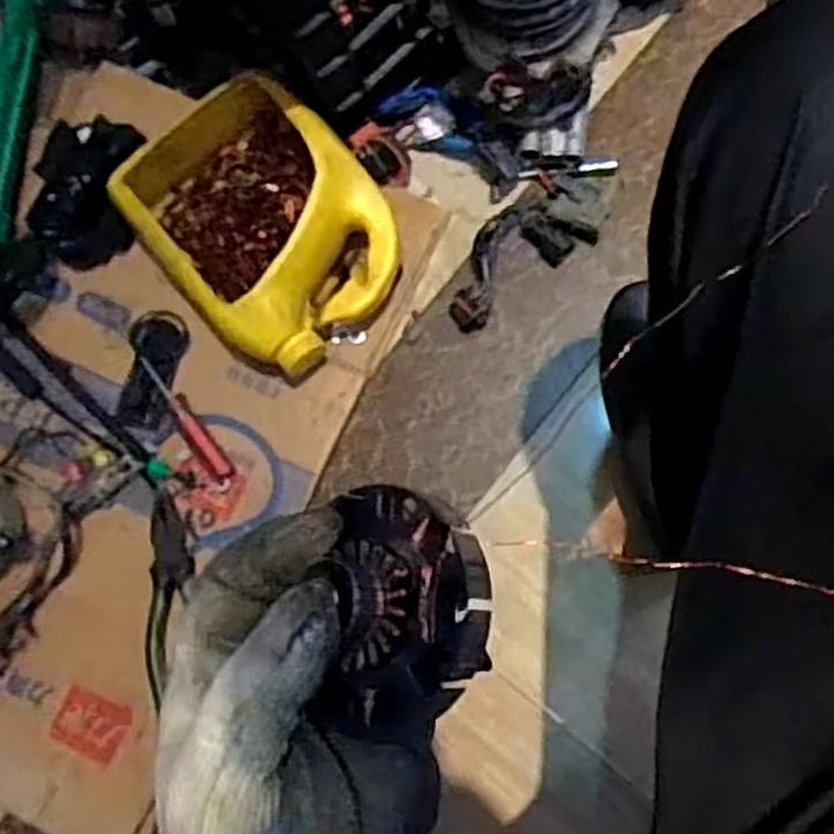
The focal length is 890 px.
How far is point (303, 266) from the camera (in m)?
0.748
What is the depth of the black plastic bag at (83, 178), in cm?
81.5
